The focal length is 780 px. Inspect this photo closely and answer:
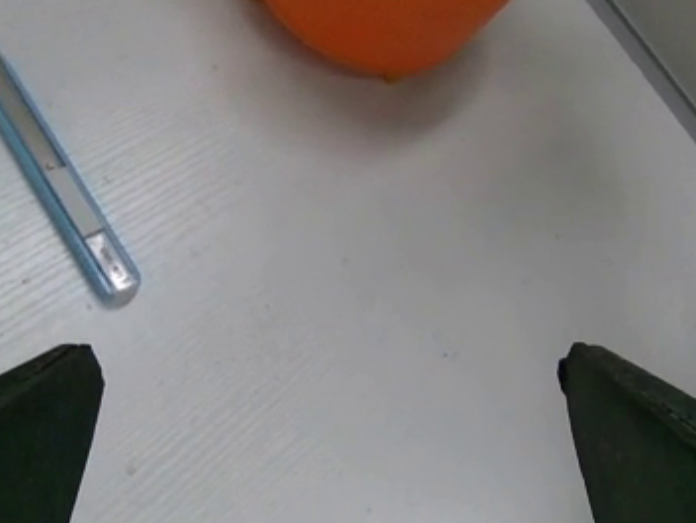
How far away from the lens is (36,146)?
0.342 metres

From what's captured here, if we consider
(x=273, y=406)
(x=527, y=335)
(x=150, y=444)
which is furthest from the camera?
(x=527, y=335)

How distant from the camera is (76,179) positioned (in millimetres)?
342

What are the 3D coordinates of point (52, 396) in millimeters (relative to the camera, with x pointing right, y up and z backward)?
(-49, -22, -129)

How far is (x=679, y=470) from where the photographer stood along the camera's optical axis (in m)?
0.098

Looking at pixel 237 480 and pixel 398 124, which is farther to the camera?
pixel 398 124

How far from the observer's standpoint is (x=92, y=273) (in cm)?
33.3

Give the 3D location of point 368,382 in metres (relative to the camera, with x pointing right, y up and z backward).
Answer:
(0.010, -0.059, -0.379)

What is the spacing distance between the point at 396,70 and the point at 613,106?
0.186 m

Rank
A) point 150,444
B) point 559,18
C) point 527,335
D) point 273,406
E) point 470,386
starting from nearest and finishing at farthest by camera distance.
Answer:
point 150,444 → point 273,406 → point 470,386 → point 527,335 → point 559,18

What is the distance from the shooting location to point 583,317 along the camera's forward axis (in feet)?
1.487

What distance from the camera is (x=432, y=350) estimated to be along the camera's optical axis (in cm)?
40.0

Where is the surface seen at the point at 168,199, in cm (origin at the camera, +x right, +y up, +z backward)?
(-8.4, 2.9, -36.6)

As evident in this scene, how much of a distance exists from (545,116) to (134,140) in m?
0.263

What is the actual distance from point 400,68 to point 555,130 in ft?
0.422

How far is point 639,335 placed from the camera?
468 millimetres

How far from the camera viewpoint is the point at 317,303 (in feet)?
1.251

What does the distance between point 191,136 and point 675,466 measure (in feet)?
1.047

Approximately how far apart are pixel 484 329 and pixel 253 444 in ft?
0.474

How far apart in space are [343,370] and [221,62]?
170 mm

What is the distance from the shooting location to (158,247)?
35.6 cm

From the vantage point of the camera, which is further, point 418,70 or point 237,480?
point 418,70

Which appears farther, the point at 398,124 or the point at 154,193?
the point at 398,124
